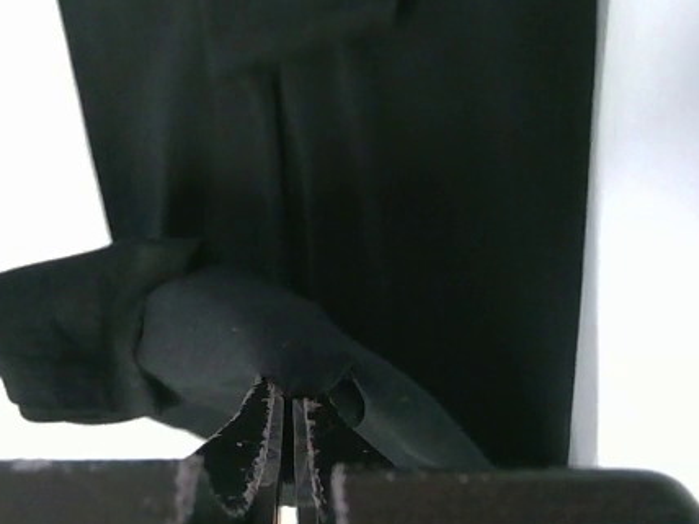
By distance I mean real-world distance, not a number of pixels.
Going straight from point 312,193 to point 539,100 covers 4.0 inches.
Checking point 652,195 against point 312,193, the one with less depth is point 652,195.
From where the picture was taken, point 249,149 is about 11.0 inches away.
